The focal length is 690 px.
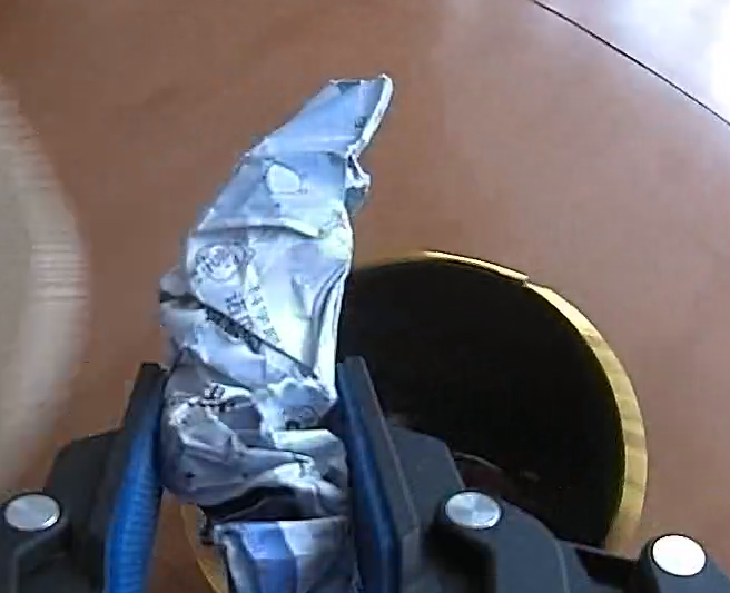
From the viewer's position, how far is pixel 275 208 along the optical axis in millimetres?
120

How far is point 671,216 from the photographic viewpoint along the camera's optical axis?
0.710 metres

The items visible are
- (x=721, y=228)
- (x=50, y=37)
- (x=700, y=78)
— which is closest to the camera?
(x=721, y=228)

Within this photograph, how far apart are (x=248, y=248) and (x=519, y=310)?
0.313m

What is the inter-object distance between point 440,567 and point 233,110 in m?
0.780

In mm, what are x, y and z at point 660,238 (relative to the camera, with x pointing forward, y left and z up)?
(698, -325, 55)

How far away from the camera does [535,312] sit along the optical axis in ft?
1.310

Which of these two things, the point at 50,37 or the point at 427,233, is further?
the point at 50,37

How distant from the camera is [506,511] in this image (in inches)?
3.20

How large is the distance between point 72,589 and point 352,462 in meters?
0.044

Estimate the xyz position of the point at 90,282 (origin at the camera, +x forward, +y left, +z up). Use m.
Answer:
(0.694, 0.293, 0.012)

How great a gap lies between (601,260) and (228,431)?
0.647 metres

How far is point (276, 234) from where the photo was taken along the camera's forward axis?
0.120 metres

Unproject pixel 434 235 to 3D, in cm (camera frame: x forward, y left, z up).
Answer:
(70.8, -7.3, 6.3)

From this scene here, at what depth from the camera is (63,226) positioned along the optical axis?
21.4 cm

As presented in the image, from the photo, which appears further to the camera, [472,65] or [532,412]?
[472,65]

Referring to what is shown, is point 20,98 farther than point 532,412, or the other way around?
point 20,98

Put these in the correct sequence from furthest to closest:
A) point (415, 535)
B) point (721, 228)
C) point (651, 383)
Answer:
point (721, 228) > point (651, 383) > point (415, 535)

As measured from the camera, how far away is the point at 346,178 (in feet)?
0.421

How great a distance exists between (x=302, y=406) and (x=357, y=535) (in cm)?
2.5

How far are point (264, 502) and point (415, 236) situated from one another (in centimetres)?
61.9

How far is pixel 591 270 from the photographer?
2.242 feet

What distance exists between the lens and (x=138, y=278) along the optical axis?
695mm
